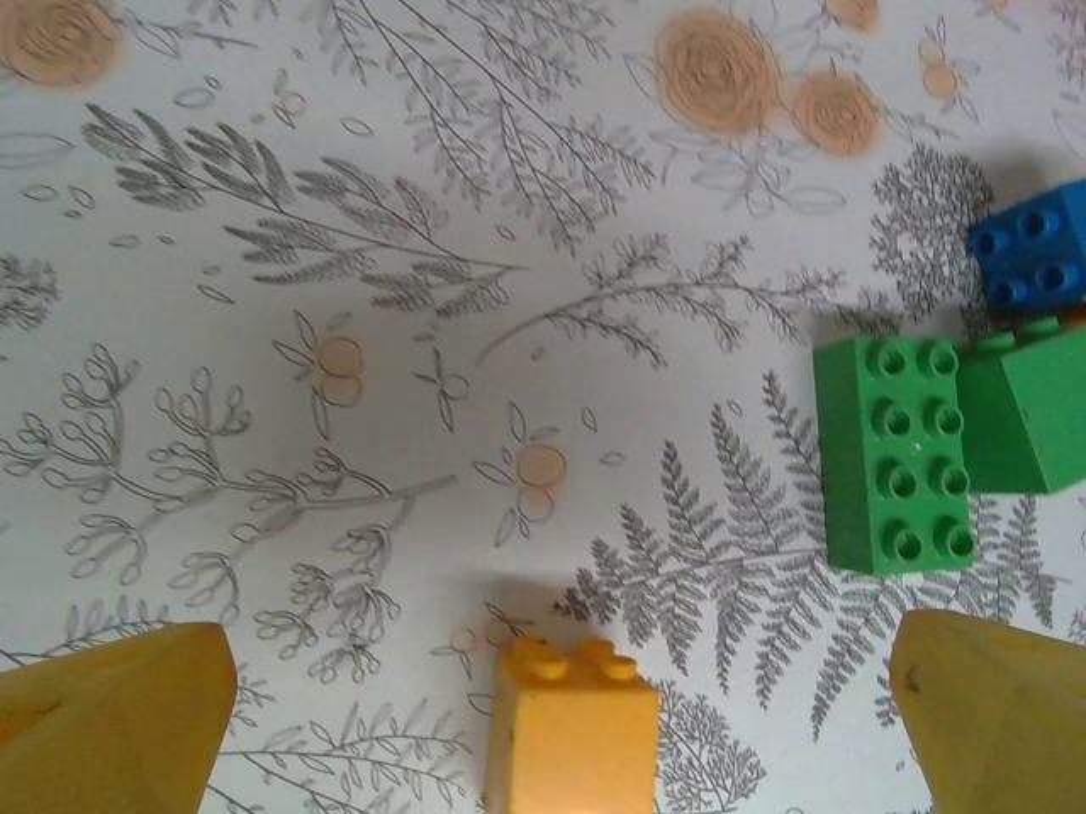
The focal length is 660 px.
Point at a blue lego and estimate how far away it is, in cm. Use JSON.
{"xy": [1027, 246], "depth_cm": 19.3}
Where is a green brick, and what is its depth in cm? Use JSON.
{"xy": [895, 482], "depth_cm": 17.4}
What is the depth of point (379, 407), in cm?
16.7
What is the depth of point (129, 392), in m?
0.15
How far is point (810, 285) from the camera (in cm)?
19.7
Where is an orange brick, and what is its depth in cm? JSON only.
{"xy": [574, 724], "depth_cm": 13.8}
